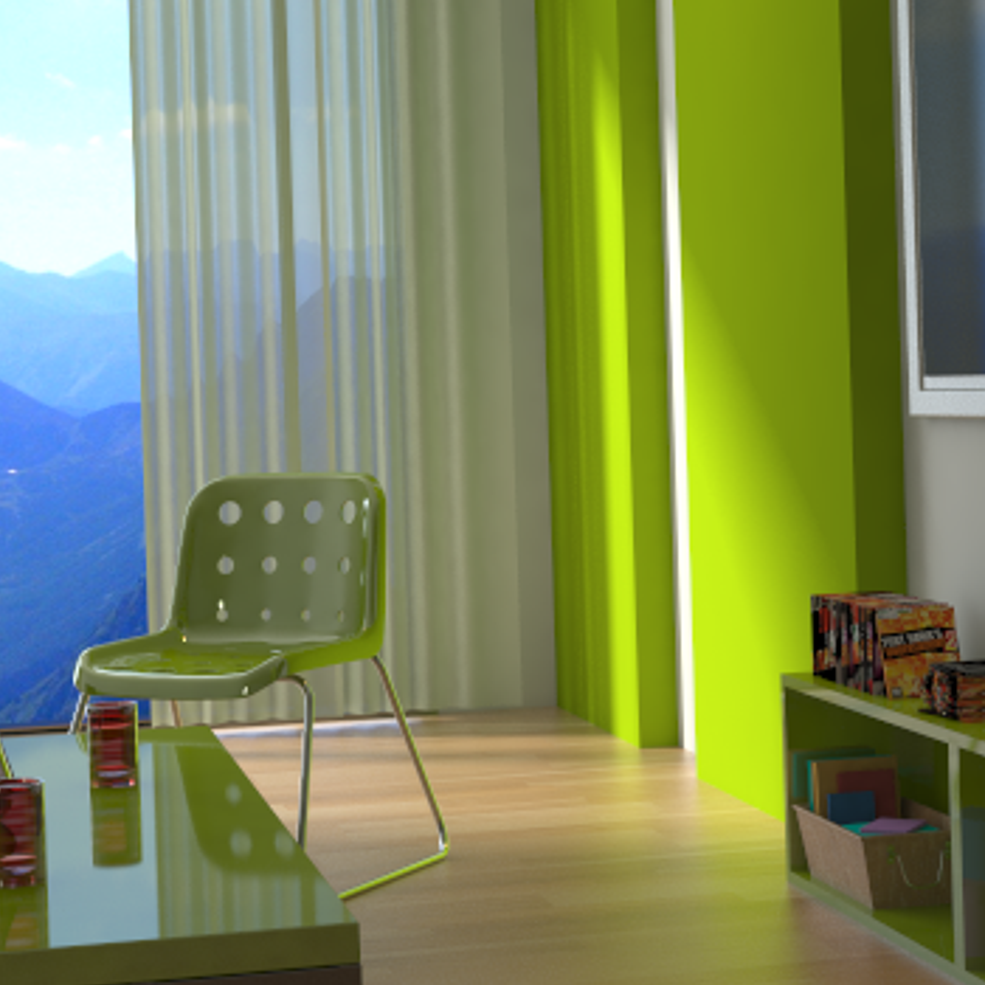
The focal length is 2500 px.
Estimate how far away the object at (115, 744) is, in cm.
371.1
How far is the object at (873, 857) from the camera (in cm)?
435.9
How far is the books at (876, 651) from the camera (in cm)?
433.7
